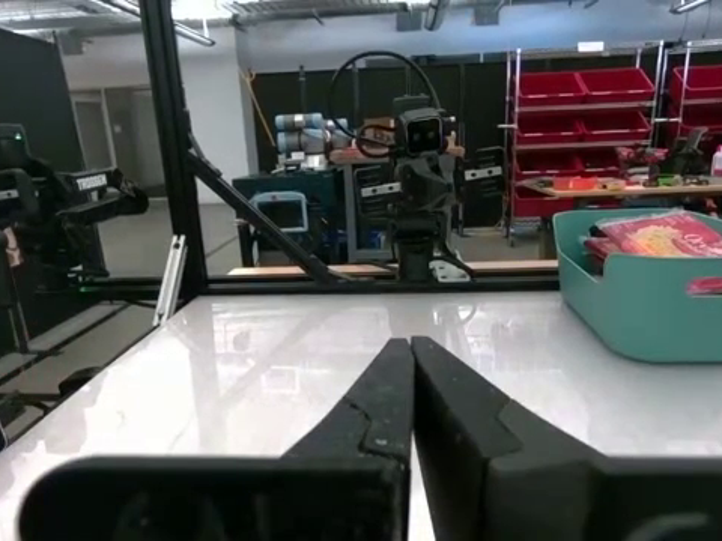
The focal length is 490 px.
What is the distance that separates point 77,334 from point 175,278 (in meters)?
2.506

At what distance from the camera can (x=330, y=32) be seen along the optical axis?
4650 millimetres

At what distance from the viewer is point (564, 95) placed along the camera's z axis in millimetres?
3610

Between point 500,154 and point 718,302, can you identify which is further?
point 500,154

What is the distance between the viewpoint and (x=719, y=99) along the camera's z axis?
353.8 centimetres

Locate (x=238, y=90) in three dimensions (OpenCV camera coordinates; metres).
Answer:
(-1.204, -1.761, 4.755)

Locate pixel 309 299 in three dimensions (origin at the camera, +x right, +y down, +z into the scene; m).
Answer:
(-0.079, 0.044, 0.741)

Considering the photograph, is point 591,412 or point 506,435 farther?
point 591,412

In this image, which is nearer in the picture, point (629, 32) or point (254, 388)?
point (254, 388)

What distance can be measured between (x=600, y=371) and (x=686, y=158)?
3271 mm

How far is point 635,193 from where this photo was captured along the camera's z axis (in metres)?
2.782

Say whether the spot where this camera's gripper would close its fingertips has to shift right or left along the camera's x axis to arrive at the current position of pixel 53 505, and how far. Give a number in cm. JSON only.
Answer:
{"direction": "left", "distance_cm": 3.3}

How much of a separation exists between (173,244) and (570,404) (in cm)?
59.1

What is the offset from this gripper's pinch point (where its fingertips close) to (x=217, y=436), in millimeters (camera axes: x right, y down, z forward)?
(-132, 122, 302)

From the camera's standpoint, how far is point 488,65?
13.010 feet

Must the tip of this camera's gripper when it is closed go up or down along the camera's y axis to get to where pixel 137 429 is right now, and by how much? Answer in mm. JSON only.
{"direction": "down", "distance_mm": 121}

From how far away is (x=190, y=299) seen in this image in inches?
30.35

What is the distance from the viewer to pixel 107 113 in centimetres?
448.3

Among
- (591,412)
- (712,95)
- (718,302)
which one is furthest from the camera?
(712,95)

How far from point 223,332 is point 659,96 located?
4.145 m

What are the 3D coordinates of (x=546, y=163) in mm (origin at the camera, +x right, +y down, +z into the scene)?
(1429, -830, 3754)

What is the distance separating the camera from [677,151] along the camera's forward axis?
123.15 inches

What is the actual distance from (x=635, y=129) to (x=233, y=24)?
3.678 meters

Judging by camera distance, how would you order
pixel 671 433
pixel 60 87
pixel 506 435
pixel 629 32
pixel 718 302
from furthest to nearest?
pixel 629 32, pixel 60 87, pixel 718 302, pixel 671 433, pixel 506 435

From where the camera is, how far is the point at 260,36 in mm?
4729

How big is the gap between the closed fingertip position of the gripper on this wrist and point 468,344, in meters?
0.473

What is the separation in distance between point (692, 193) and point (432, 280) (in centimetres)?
274.6
